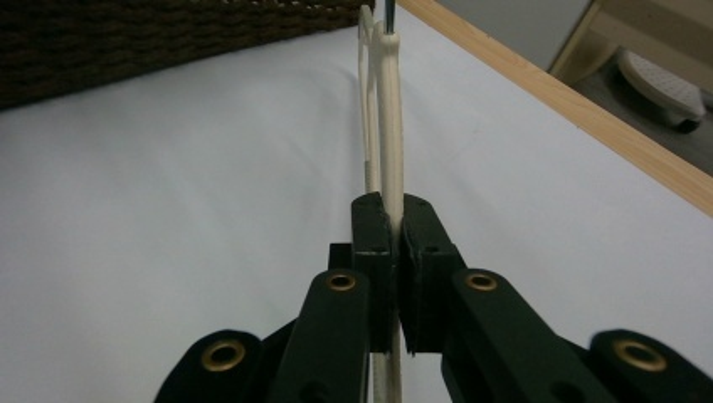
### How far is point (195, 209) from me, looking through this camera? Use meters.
Approximately 0.229 m

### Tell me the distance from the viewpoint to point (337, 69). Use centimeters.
Approximately 34.1 cm

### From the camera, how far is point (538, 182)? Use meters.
Approximately 0.286 m

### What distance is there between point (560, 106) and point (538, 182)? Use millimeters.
Approximately 158 mm

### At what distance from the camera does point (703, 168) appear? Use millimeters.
Approximately 1312 mm

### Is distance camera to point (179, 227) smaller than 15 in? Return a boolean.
True

